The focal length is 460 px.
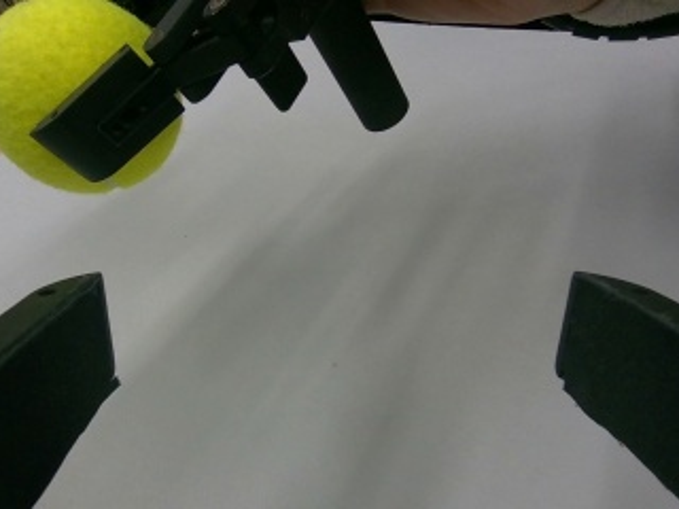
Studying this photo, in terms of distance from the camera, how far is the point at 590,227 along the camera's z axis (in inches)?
11.19

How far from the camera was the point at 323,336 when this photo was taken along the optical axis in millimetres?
229

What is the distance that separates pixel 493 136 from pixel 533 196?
79 millimetres

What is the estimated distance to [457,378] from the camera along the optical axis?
0.212 m

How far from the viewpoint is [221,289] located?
254 mm

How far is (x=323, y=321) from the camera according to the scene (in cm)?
23.6

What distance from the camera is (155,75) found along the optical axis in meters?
0.123

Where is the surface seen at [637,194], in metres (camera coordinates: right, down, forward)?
(0.187, -0.038, 0.307)

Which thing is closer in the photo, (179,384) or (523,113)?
(179,384)

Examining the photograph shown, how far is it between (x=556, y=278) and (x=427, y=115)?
19.8 centimetres

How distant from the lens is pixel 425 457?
0.185 metres

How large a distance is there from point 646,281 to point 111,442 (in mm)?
271

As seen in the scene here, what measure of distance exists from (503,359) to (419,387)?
43mm

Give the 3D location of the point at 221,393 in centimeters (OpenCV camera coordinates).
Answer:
(-5.4, 6.3, 20.6)

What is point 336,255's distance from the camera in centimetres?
27.3

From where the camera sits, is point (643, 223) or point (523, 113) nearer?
point (643, 223)

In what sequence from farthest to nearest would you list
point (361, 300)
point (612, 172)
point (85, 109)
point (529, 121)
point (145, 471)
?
point (529, 121)
point (612, 172)
point (361, 300)
point (145, 471)
point (85, 109)
